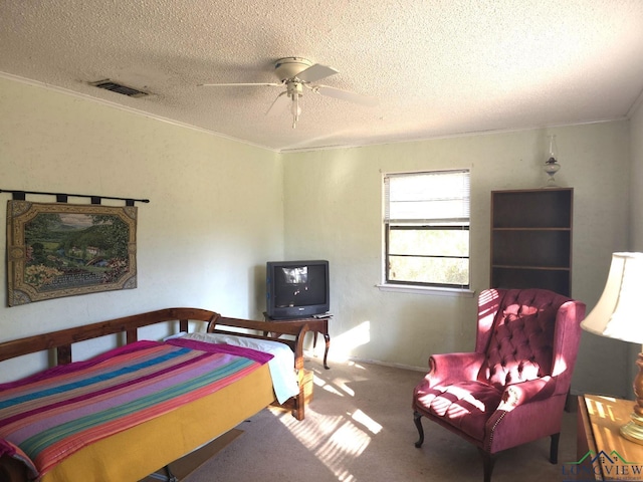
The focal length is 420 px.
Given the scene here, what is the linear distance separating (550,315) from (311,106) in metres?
2.30

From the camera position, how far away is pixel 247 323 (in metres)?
3.57

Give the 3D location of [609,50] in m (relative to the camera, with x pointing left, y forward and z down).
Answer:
(-1.52, 2.20, -1.01)

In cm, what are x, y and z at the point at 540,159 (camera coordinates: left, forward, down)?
(-200, 381, -75)

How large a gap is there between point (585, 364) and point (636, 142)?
1.92m

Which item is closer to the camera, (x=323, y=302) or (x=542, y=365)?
(x=542, y=365)

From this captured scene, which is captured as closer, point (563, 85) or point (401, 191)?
point (563, 85)

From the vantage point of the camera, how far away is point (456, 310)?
164 inches

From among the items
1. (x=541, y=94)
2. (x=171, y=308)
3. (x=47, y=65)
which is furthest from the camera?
(x=171, y=308)

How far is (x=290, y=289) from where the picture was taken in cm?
438

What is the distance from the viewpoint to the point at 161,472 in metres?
2.55

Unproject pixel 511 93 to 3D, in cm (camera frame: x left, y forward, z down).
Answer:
(-134, 292, -103)

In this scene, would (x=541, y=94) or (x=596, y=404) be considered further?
(x=541, y=94)

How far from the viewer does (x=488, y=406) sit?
257cm

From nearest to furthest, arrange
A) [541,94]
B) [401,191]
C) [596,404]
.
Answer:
[596,404]
[541,94]
[401,191]

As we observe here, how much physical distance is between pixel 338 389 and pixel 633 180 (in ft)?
9.98

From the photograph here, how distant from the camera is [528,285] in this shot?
3809 mm

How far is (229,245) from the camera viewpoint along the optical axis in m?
4.35

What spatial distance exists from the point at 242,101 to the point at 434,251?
244 centimetres

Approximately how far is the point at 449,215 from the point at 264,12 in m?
2.94

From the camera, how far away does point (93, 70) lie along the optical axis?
2.51 m

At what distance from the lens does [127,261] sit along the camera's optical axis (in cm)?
327

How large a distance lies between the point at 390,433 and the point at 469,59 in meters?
2.55
